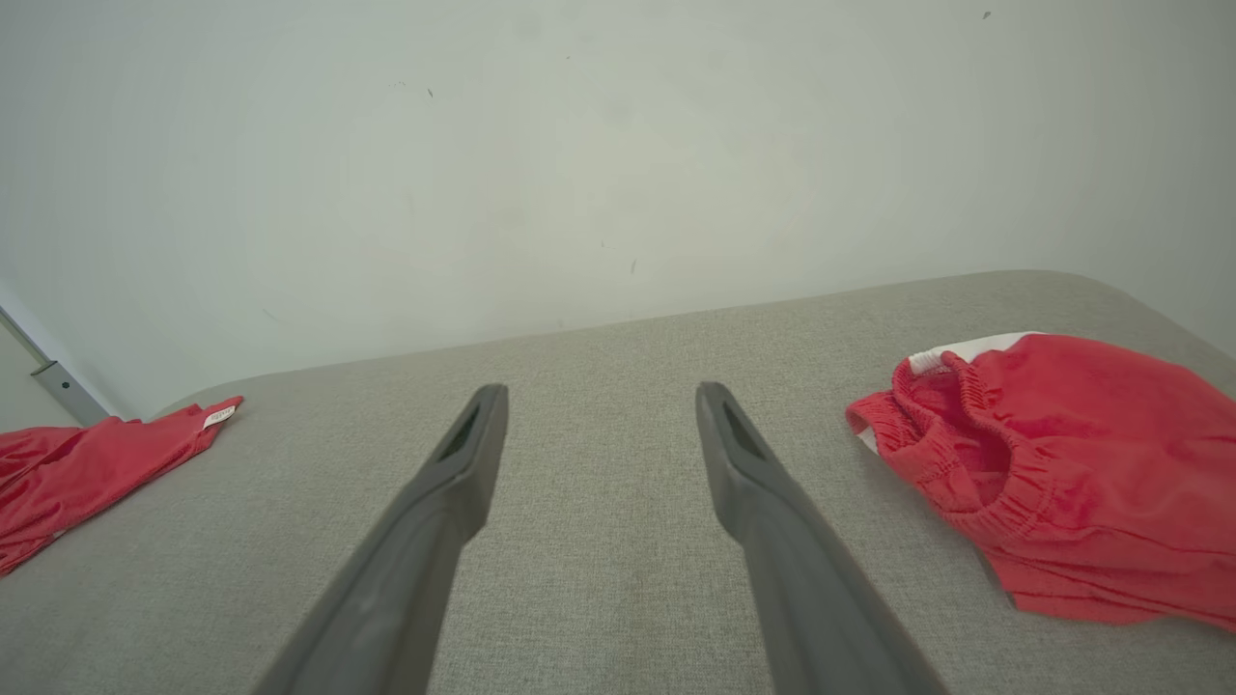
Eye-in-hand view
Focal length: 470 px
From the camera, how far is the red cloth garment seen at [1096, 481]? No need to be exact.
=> That's 179 mm.
